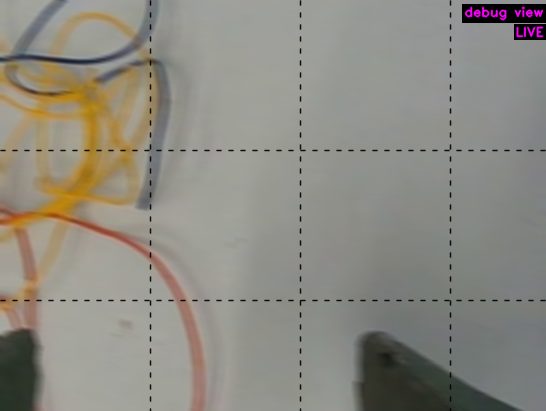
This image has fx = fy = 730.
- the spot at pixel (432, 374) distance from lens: 4.6 inches.
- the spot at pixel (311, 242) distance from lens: 9.0 inches.
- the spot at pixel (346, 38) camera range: 9.2 inches.
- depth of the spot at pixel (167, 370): 10.1 inches.
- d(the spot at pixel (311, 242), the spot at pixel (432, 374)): 4.5 inches.
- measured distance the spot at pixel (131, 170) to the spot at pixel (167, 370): 3.1 inches.
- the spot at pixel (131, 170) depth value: 11.1 inches.
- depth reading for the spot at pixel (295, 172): 9.3 inches.
